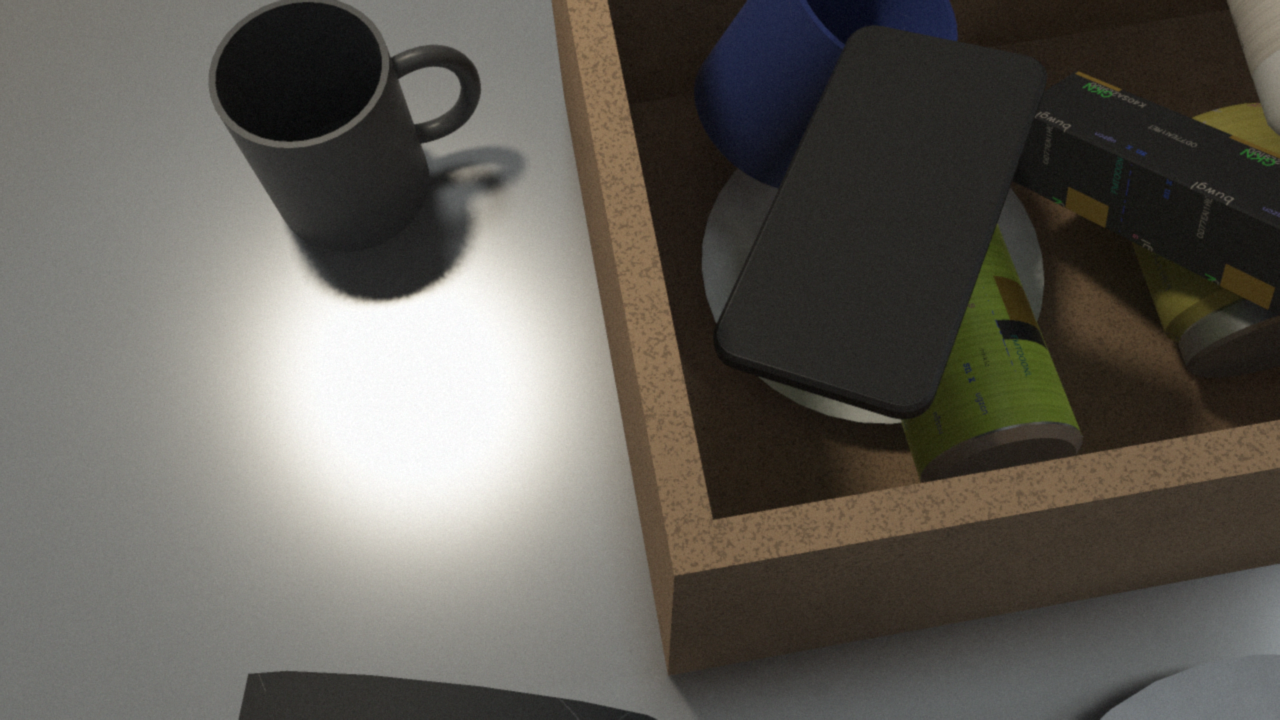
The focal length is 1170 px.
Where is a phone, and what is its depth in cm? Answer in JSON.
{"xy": [883, 221], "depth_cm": 39.1}
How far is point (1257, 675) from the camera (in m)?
0.482
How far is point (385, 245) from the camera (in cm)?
58.5
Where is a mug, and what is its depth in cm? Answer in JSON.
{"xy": [317, 92], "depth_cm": 58.2}
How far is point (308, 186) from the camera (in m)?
0.524
